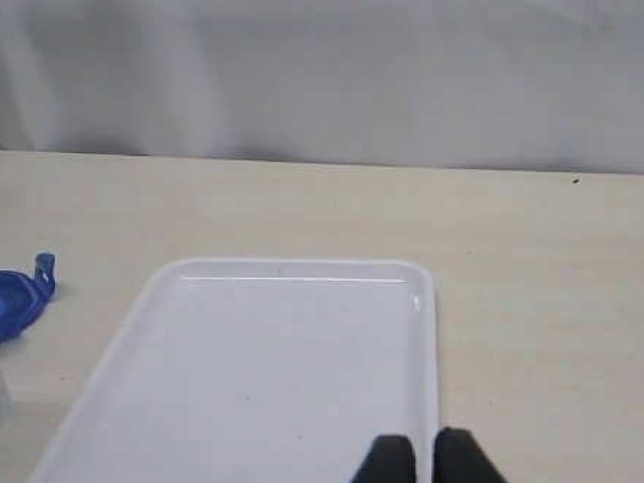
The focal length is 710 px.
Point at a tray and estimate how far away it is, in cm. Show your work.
Pixel: (238, 401)
Endpoints: (68, 416), (437, 420)
Size in the image = √((437 - 68)² + (420 - 416)²) = 369 px
Physical size ≈ 19.9 cm
Distance = focal length · physical size / size in the image = 710 · 19.9 / 369 = 38.3 cm
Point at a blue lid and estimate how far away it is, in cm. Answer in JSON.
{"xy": [12, 300], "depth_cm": 50.0}
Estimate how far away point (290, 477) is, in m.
0.369
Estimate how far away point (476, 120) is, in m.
0.678
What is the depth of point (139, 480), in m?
0.367
